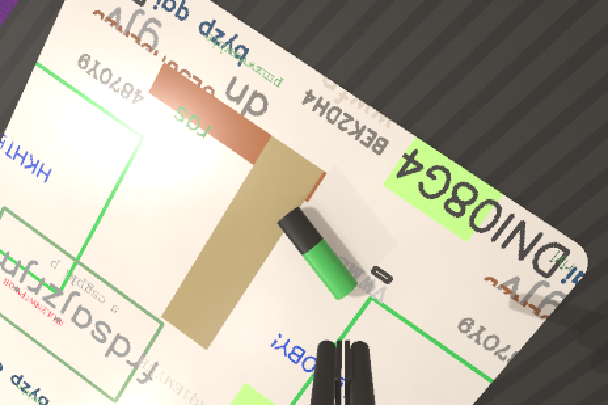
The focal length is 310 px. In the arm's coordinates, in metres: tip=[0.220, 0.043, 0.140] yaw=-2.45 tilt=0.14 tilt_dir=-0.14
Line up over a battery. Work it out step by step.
Battery: pixel (317, 253)
Spot straight below the gripper: (359, 260)
Offset right in the image ≈ -0.026 m
Offset up in the image ≈ 0.008 m
Image right, in the arm's axes = (cos(yaw), sin(yaw)) = (cos(-2.45), sin(-2.45)) = (-0.770, -0.638)
Image up, in the arm's axes = (-sin(yaw), cos(yaw)) = (0.638, -0.770)
Move = offset right * image right + offset up * image up = -0.026 * (-0.770, -0.638) + 0.008 * (0.638, -0.770) = (0.025, 0.010) m
New position = tip + move = (0.220, 0.043) + (0.025, 0.010) = (0.245, 0.053) m
Length of the move = sqrt(0.025^2 + 0.010^2) = 0.027 m
Lined up before moving (within 0.02 m)? 0.027 >= 0.02, so no
